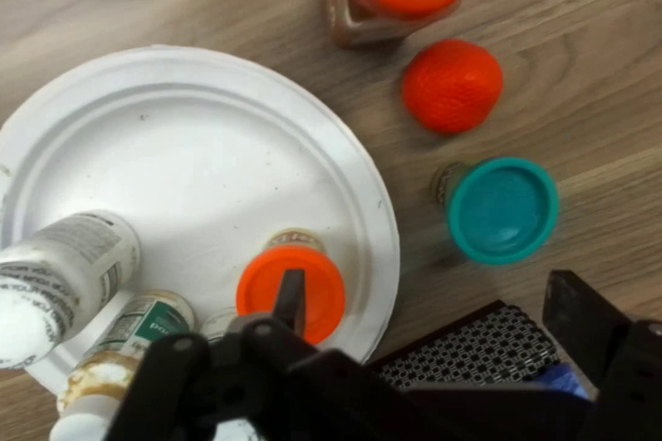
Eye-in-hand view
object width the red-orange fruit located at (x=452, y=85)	44 millimetres
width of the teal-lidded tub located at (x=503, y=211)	51 millimetres
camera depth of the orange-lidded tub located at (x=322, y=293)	209 millimetres
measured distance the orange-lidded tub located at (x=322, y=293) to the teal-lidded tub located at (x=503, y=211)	94 millimetres
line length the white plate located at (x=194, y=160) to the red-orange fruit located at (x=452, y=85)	136 millimetres
